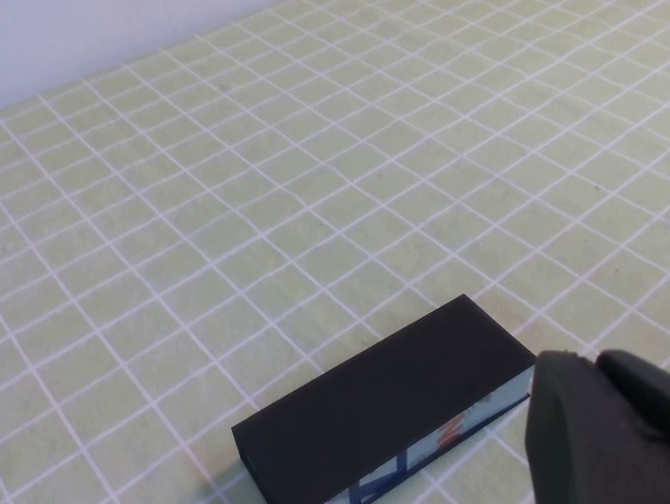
Question: Which one is less deep in the scene, the spot at (x=415, y=25) or the spot at (x=497, y=225)?
Options: the spot at (x=497, y=225) | the spot at (x=415, y=25)
Answer: the spot at (x=497, y=225)

Question: Between the spot at (x=625, y=213) and the spot at (x=202, y=410), what's closest to the camera?
Options: the spot at (x=202, y=410) | the spot at (x=625, y=213)
Answer: the spot at (x=202, y=410)

Question: Any idea how far the spot at (x=8, y=422) is from the spot at (x=202, y=410)?
Options: 12.7cm | 22.7cm
Answer: 12.7cm

Question: Which one's nearer, the spot at (x=610, y=192) or the spot at (x=8, y=422)?
Options: the spot at (x=8, y=422) | the spot at (x=610, y=192)
Answer: the spot at (x=8, y=422)

Question: Need depth of the spot at (x=369, y=141) from the camera.
Options: 112.0cm | 62.0cm | 34.3cm
Answer: 62.0cm

Question: What's the distance between the spot at (x=369, y=141) and the spot at (x=415, y=25)?
Options: 2.3cm | 22.6cm | 5.0cm | 10.6cm
Answer: 22.6cm

